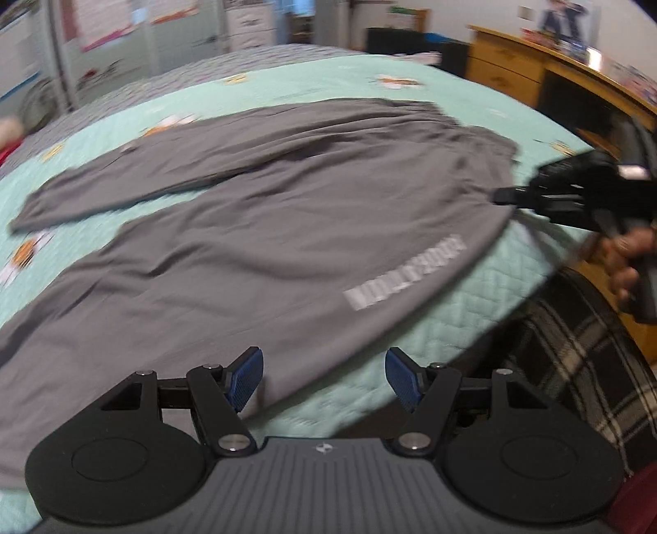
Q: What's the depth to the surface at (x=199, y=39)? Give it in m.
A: 1.714 metres
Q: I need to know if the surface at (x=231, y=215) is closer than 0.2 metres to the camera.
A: no
